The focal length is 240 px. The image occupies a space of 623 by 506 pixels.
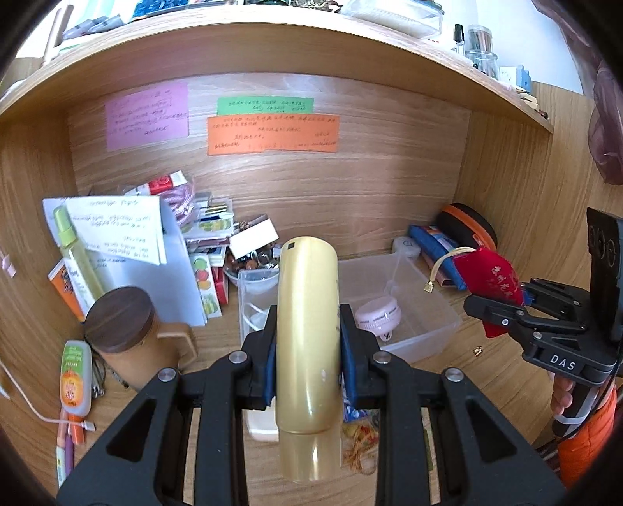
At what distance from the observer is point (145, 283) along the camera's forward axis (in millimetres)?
264

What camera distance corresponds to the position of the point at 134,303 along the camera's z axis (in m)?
0.192

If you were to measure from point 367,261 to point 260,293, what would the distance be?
16.9cm

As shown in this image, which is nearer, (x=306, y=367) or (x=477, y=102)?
(x=306, y=367)

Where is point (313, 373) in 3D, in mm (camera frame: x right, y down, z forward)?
(1, 43, 76)

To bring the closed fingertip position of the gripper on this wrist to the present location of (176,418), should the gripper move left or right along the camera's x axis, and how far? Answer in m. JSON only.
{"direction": "left", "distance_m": 0.041}

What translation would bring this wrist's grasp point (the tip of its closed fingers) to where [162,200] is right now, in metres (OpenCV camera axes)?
(-0.139, -0.082, 0.057)

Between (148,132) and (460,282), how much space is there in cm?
56.7

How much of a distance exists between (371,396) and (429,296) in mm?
282

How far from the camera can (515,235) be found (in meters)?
0.341

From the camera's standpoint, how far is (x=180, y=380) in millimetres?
64

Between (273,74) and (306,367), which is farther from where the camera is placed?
(273,74)

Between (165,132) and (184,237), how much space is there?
0.172 metres

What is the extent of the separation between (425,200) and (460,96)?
0.251 meters

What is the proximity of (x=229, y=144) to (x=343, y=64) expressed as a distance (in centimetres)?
20.1

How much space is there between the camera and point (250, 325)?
9.80 inches

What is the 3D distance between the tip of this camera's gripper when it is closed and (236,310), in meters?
0.254

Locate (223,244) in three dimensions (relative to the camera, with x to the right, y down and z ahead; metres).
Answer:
(-0.115, -0.009, 0.298)

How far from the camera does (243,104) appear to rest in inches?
11.50

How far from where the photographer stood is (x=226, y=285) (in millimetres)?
348

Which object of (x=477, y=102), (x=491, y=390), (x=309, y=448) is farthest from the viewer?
(x=477, y=102)

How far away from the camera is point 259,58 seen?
0.197 metres

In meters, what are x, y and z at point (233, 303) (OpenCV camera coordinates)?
(-0.124, 0.083, 0.362)

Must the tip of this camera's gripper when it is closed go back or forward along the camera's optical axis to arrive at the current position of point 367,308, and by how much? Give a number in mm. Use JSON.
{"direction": "forward", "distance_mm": 161}

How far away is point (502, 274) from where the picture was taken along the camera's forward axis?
0.126m

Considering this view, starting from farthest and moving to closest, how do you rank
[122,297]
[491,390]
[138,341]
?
[491,390], [122,297], [138,341]

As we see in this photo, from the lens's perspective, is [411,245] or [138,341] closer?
[138,341]
